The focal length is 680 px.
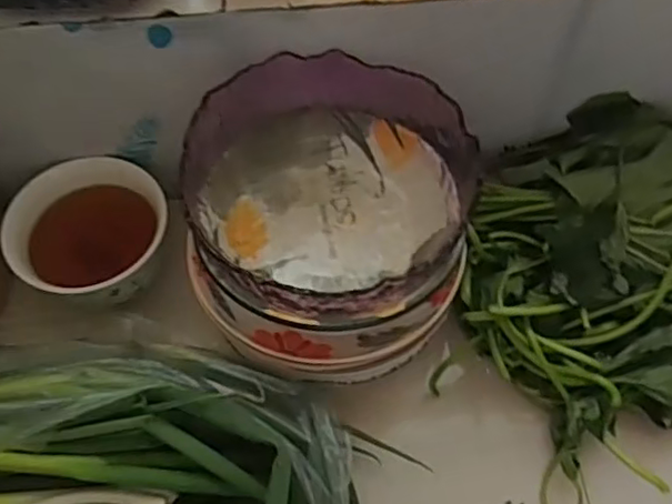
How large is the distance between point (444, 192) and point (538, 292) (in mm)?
109

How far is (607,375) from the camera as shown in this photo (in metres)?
0.50

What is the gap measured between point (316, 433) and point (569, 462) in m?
0.18

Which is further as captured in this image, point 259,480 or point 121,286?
point 121,286

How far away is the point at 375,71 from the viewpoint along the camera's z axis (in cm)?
48.6

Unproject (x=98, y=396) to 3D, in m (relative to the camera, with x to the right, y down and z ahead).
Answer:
(-0.150, 0.091, 0.431)

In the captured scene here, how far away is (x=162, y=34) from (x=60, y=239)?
191 millimetres

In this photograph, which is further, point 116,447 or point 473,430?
point 473,430

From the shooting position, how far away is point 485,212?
0.56m

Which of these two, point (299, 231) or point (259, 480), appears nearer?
point (259, 480)

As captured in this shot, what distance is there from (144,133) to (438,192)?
239 millimetres

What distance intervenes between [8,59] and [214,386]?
0.998ft

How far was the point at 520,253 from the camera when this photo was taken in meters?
0.53

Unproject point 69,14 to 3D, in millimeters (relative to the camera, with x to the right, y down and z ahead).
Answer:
(-173, -154, 443)

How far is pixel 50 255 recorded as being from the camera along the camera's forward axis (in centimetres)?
54.5

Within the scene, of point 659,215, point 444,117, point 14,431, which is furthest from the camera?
point 659,215

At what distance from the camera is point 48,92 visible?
557 millimetres

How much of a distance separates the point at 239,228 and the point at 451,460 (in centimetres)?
25.6

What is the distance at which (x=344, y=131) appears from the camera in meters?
0.53

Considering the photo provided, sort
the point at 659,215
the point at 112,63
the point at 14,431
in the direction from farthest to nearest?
the point at 112,63 > the point at 659,215 > the point at 14,431

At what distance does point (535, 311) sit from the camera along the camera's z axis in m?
0.49

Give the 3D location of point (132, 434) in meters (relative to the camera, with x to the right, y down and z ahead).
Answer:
(-0.130, 0.117, 0.438)

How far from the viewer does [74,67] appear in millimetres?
564
